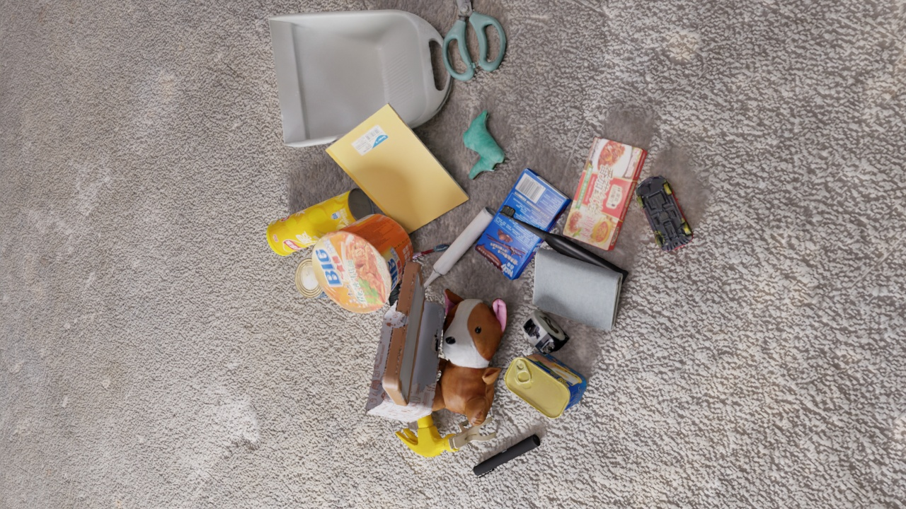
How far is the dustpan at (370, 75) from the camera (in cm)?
106.7
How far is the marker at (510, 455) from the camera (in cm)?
104.6
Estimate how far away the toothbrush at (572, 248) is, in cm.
96.5
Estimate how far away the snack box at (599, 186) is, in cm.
94.7
